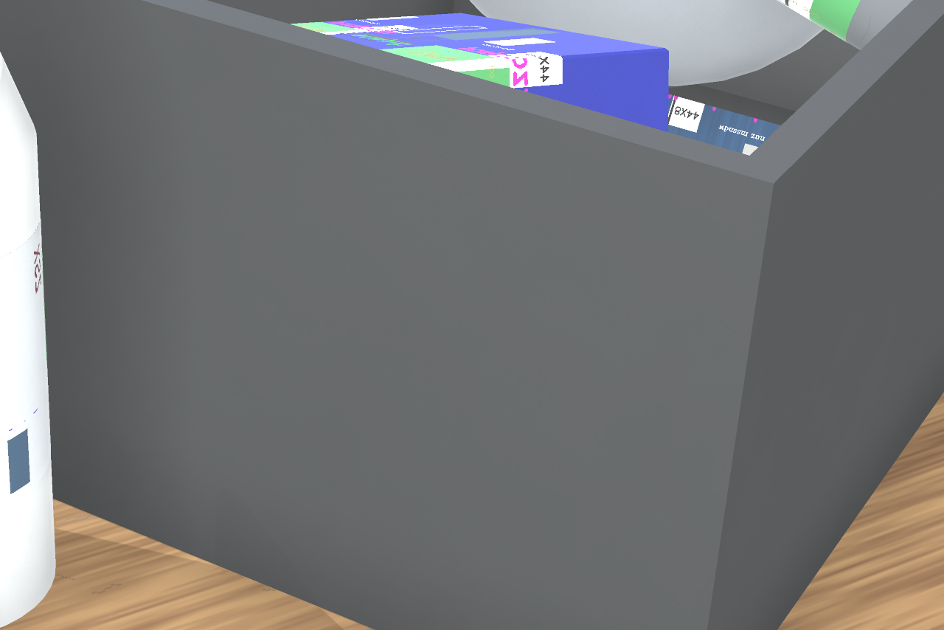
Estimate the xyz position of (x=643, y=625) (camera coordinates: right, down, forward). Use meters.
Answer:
(0.044, 0.080, 0.560)

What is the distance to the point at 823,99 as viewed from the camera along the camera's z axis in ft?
1.73

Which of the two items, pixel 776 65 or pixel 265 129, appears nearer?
pixel 265 129

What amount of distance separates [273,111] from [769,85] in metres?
0.41

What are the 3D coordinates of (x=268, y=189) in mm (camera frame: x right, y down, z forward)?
(-52, -32, 559)

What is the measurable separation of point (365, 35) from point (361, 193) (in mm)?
119

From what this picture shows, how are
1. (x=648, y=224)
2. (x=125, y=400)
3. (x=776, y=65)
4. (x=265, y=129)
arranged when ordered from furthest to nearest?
(x=776, y=65) → (x=125, y=400) → (x=265, y=129) → (x=648, y=224)

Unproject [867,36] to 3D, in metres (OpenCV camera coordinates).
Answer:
(0.128, -0.090, 0.701)

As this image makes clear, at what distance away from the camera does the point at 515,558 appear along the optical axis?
1.875 ft

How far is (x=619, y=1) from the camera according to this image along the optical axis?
72.8cm

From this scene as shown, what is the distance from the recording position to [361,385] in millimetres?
572

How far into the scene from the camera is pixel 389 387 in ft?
1.86

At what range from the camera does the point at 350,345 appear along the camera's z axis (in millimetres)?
568

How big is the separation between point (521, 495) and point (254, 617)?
9.7 centimetres

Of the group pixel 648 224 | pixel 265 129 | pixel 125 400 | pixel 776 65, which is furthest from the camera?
pixel 776 65

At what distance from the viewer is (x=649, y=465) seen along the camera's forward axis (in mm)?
537

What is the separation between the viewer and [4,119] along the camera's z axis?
53.7cm

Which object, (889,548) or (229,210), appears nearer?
(229,210)

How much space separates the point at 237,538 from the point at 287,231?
106mm

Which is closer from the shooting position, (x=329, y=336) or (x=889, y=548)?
(x=329, y=336)

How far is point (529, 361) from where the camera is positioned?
54.1 cm

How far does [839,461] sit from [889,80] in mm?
128

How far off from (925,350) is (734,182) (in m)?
0.22
